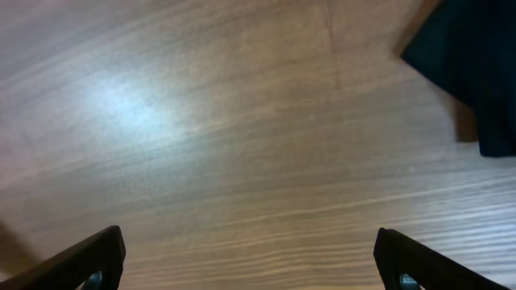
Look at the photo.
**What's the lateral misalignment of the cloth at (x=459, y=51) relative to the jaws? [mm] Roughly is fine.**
right by 182 mm

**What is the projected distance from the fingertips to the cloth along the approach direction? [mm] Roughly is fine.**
175 mm

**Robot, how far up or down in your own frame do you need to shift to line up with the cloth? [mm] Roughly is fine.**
up by 50 mm

